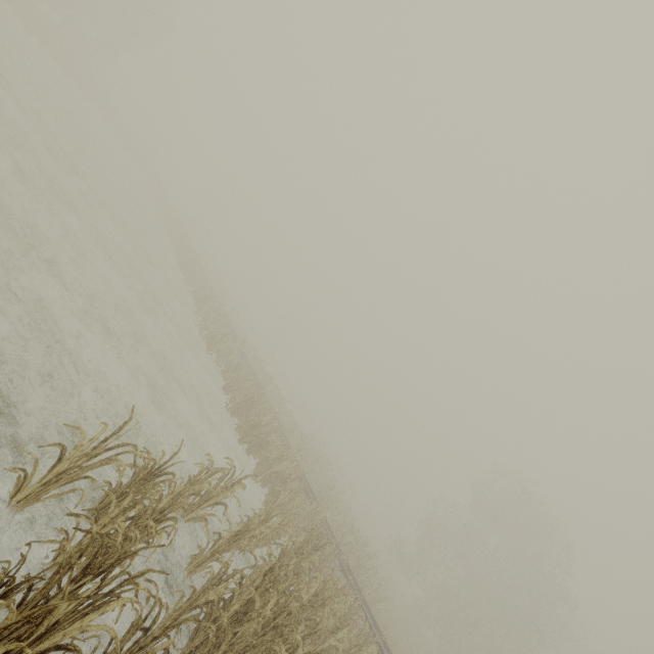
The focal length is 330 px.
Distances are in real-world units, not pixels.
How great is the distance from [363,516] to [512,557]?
958 inches

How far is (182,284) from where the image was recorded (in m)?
24.6

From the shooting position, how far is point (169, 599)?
5.41m

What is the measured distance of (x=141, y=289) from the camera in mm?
15359

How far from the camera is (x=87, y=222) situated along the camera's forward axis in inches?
549

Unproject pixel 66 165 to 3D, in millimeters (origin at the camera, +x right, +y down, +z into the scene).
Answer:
(-12725, -7925, 16000)

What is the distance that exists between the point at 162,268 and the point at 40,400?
65.2 feet

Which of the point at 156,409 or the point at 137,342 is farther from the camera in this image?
the point at 137,342

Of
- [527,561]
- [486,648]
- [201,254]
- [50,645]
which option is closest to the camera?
[50,645]

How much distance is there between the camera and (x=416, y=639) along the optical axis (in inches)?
1057

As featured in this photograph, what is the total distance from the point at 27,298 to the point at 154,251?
19.0 m

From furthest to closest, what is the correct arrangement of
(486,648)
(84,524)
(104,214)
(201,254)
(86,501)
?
1. (201,254)
2. (486,648)
3. (104,214)
4. (86,501)
5. (84,524)

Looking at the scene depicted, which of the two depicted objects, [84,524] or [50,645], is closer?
[50,645]

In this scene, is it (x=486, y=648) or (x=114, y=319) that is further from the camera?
(x=486, y=648)

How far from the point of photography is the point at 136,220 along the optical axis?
24.6m

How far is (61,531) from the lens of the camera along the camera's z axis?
3898mm

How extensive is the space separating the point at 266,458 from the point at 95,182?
1895 cm

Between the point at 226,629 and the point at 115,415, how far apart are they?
4.98 m

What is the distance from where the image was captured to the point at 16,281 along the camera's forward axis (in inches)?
277
